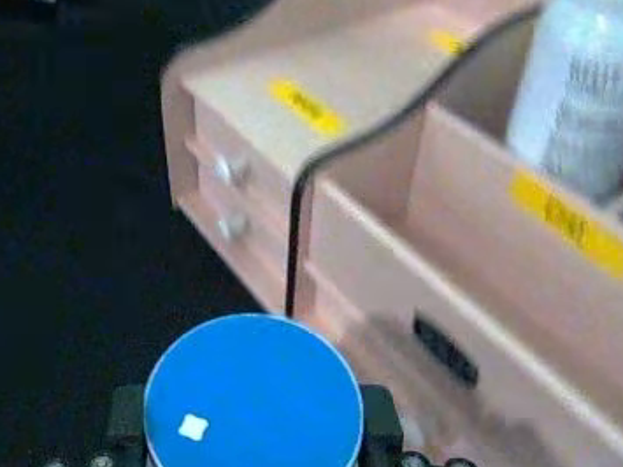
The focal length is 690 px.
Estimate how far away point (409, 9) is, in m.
0.406
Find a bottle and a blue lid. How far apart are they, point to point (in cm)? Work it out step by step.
Bottle: at (608, 34), depth ≈ 21.8 cm
Blue lid: at (253, 385), depth ≈ 14.9 cm
Difference in the image plane ≈ 14.8 cm
Depth difference = 21.8 - 14.9 = 6.9 cm
Straight-line distance = √(difference in the image plane² + depth difference²) = √(14.8² + 6.9²) = 16.3 cm
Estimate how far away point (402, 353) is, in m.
0.261
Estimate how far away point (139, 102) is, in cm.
48.8
